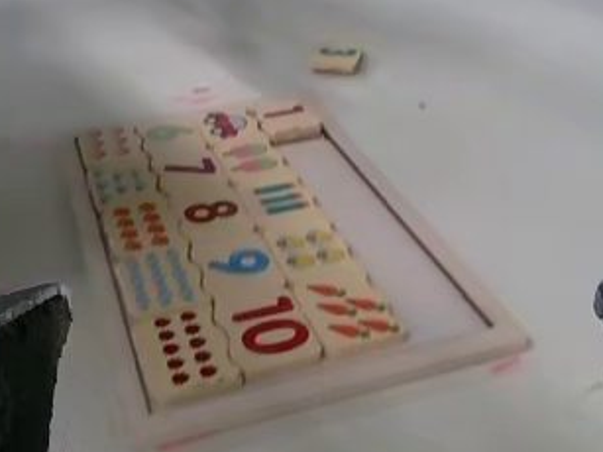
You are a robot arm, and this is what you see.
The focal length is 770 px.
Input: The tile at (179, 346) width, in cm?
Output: 2.8 cm
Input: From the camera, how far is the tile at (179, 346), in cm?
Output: 24.2 cm
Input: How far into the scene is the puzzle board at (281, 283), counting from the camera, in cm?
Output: 26.7 cm
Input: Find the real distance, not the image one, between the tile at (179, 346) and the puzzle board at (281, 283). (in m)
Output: 0.045 m
